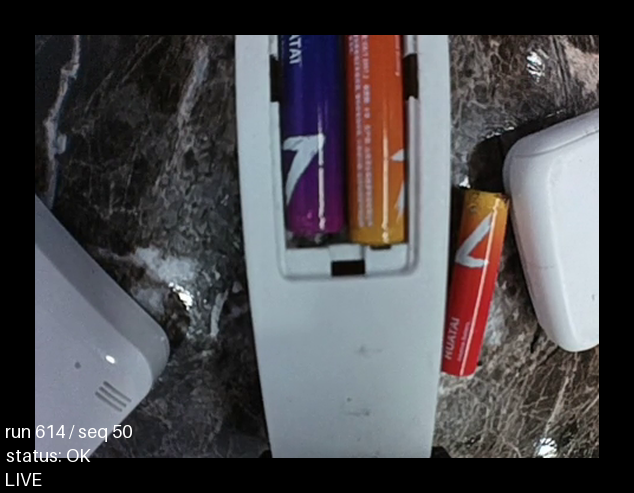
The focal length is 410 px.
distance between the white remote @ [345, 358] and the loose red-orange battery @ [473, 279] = 3.4 centimeters.
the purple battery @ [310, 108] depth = 6.2 centimeters.
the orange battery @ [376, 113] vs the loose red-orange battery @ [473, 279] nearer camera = The orange battery.
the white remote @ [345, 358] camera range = 7.2 centimeters.
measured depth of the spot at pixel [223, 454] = 10.0 centimeters.
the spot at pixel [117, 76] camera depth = 7.8 centimeters.
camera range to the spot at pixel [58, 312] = 7.1 centimeters.
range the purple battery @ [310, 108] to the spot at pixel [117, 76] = 4.9 centimeters.
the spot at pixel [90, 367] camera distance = 7.3 centimeters.
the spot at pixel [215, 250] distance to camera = 8.8 centimeters.
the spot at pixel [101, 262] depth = 8.7 centimeters.
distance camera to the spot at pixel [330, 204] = 6.6 centimeters.
